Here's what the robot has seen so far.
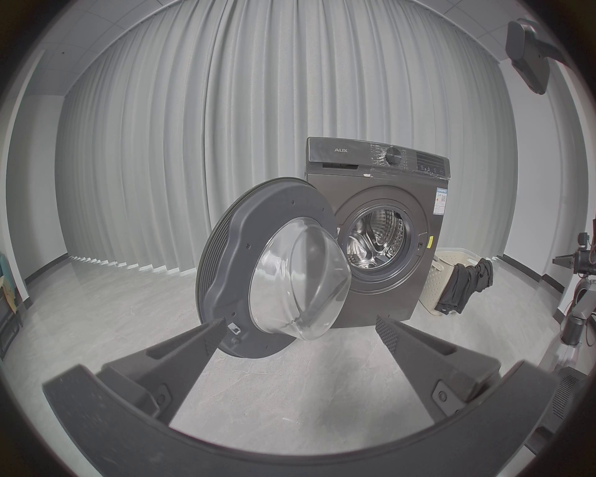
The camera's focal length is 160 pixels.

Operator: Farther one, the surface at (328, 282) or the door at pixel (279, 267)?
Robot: The surface at (328, 282).
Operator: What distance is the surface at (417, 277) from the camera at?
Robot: Roughly 633mm.
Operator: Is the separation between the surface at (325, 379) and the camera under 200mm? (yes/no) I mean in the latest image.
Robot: No.
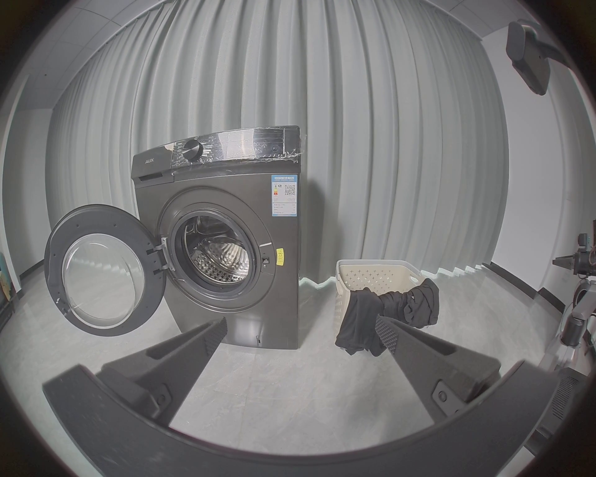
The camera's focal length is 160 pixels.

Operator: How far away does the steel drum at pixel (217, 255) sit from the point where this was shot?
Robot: Roughly 791mm.
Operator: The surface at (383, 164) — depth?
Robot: Roughly 889mm.
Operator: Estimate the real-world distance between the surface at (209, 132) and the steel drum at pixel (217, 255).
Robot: Roughly 773mm.
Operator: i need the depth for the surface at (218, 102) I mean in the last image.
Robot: Roughly 738mm.
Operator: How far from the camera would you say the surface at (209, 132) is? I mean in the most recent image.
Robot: Roughly 826mm.
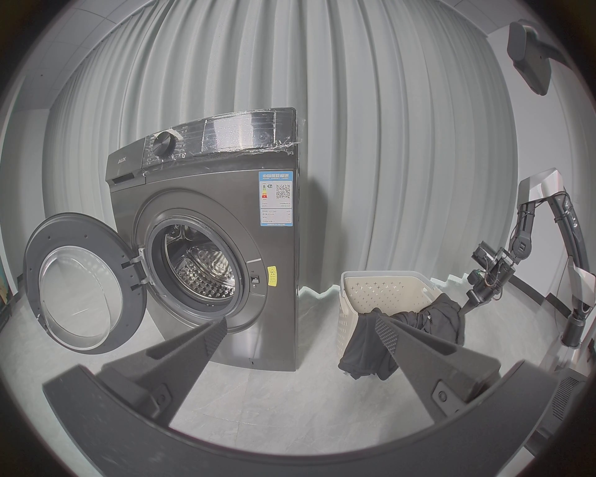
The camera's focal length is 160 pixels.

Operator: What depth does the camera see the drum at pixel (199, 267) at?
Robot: Roughly 661mm.
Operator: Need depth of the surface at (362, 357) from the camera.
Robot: Roughly 404mm.
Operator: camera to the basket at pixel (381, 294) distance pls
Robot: Roughly 658mm.
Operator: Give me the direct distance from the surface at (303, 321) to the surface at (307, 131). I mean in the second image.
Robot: Roughly 1104mm.
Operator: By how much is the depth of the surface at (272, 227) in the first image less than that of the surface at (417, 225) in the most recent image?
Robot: 588mm.
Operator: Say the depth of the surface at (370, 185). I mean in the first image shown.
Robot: Roughly 515mm.
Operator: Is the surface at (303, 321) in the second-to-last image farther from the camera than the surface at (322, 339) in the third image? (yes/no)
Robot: Yes.
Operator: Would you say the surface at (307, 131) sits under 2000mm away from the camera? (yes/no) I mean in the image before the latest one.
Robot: Yes.
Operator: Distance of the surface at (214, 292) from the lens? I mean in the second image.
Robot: Roughly 538mm.
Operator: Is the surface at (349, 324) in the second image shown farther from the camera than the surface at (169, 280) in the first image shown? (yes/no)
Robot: No.
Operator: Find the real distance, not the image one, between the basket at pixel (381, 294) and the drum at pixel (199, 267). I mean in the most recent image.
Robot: Roughly 840mm.
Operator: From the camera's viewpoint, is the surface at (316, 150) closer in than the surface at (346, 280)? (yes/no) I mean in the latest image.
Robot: No.
